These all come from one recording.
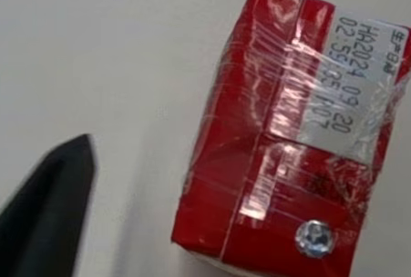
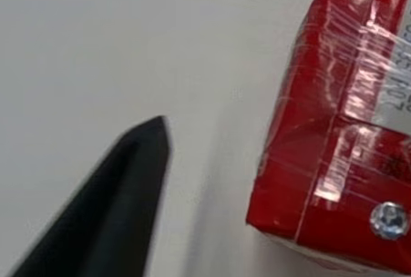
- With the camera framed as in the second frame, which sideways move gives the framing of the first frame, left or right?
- right
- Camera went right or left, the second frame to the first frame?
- right
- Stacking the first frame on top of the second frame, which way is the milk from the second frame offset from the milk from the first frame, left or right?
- right
